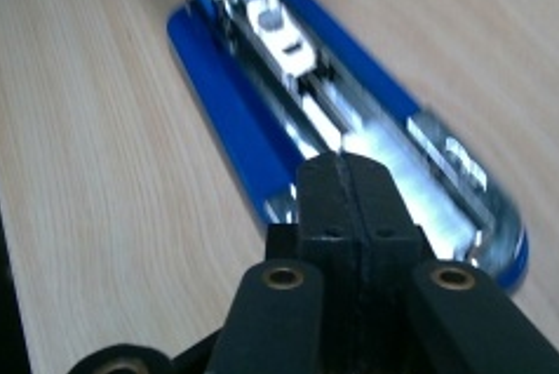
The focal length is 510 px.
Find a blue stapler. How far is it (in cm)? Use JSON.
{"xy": [301, 97], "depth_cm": 14.0}
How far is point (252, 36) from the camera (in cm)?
14.3
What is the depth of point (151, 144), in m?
0.163
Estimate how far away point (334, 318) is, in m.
0.078
